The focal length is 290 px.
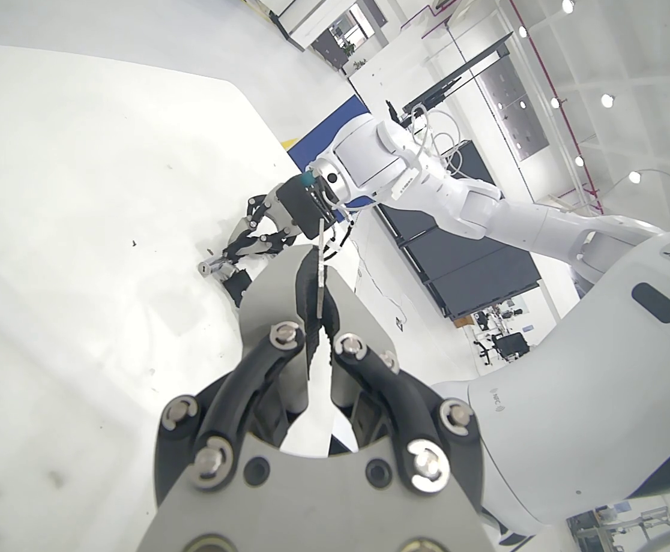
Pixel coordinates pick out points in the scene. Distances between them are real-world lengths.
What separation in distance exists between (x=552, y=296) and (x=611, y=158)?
2.535 m

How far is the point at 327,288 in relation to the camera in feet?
0.379

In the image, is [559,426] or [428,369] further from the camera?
[428,369]

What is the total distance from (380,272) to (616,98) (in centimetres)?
453.0

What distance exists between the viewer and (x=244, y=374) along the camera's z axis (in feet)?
0.256

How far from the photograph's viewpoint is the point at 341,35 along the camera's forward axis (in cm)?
532.8

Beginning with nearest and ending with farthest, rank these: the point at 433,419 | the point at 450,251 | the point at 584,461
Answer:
the point at 433,419
the point at 584,461
the point at 450,251

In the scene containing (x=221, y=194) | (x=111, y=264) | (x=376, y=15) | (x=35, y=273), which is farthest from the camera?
(x=376, y=15)

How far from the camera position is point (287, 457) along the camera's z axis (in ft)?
0.201

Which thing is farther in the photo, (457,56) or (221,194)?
(457,56)

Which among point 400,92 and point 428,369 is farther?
point 400,92

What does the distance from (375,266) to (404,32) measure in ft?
16.834

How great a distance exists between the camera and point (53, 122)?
256 millimetres

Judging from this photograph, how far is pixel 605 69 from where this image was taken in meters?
3.897

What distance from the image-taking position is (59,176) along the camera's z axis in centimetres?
24.2

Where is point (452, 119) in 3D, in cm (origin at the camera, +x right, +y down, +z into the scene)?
(219.4, -291.6, 531.6)

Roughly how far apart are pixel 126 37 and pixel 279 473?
2.243m

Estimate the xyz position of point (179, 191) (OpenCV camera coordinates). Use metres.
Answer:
(-0.210, -0.114, 0.371)

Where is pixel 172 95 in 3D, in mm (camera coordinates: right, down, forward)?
(-283, -314, 463)

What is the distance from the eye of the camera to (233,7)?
3350 millimetres

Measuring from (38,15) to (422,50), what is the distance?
626.3 centimetres

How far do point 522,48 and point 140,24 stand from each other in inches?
243.01

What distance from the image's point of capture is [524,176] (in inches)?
228.17
